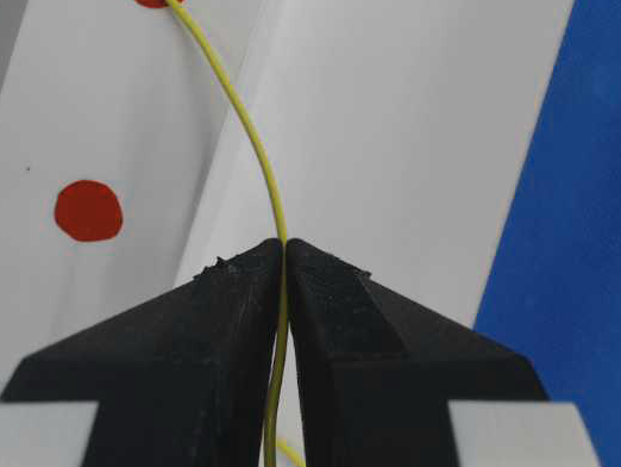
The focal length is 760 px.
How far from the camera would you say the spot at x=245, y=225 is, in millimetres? ~215 mm
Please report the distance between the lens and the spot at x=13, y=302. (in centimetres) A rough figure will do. ~19 cm
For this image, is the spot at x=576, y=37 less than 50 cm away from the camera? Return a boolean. true
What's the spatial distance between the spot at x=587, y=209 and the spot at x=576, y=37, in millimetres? ~52 mm
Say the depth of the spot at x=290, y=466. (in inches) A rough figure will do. ~9 in
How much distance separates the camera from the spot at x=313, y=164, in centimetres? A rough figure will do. ~22 cm
